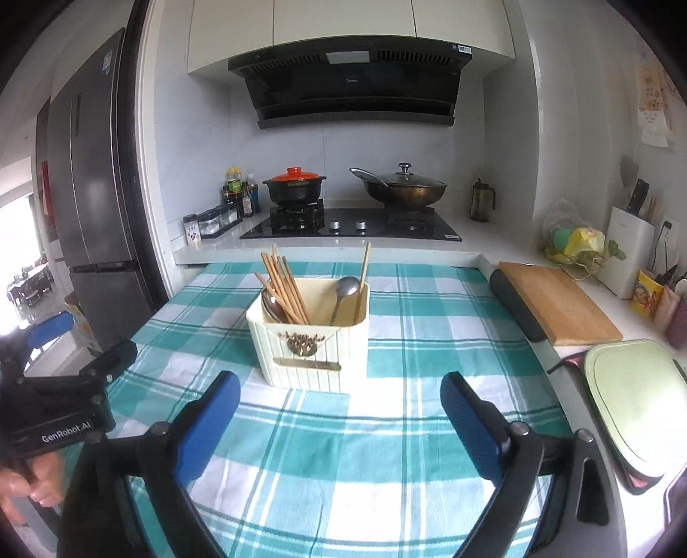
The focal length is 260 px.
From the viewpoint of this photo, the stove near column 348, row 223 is 95.1 centimetres away.
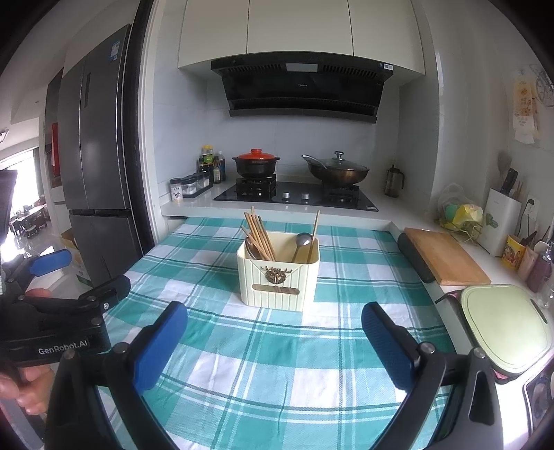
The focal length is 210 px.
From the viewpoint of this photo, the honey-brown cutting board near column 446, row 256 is 47.9 centimetres away.
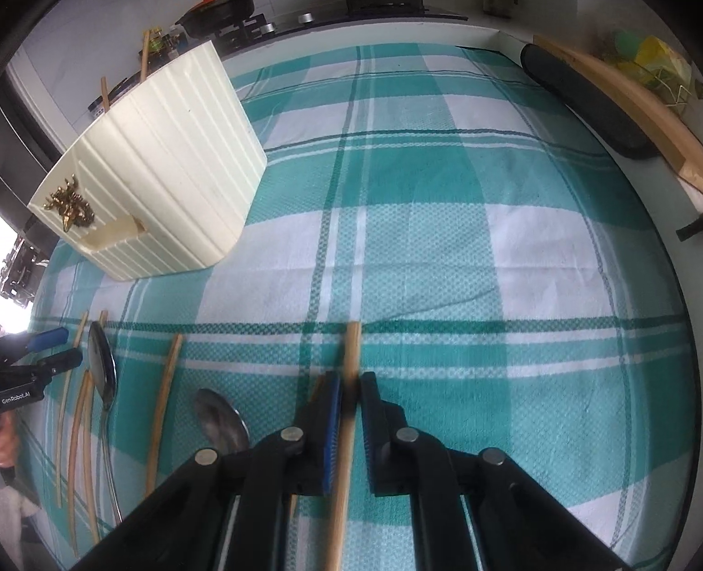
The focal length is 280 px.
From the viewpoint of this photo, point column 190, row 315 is 16.0 centimetres away.
